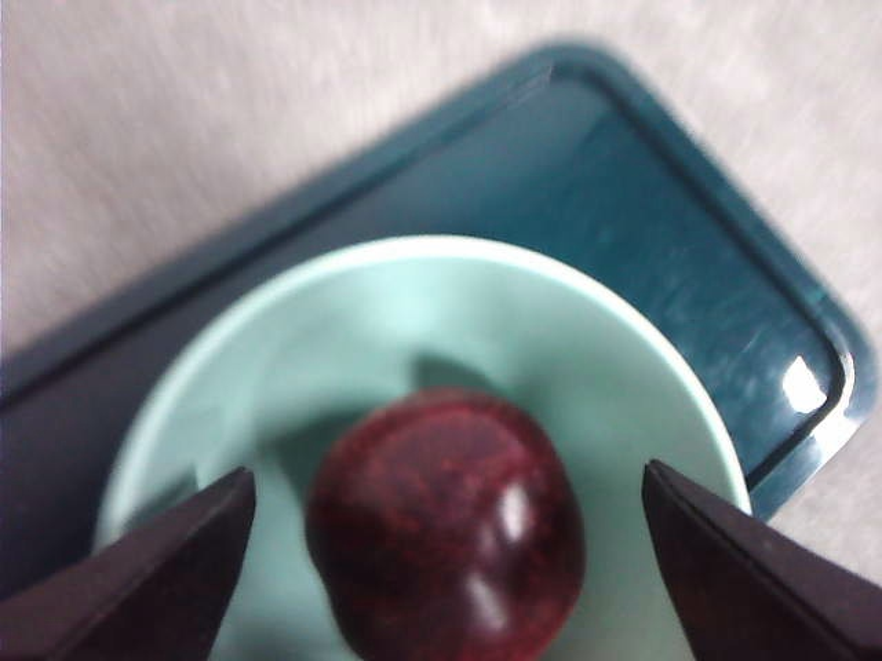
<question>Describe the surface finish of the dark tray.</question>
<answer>Smooth and glossy</answer>
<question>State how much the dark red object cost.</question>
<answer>I can't tell what it cost from a photo.</answer>
<question>how much the gripper must go left-right, up-down and front-back for touching the plum @ (449, 525) (centimeters)? Round it. Say it as you would aloud.</question>
<answer>Left by zero centimetres, down by zero centimetres, back by one centimetre</answer>
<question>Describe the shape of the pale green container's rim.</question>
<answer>The rim is round.</answer>
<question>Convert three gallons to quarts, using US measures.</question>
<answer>Three US gallons is 12 quarts.</answer>
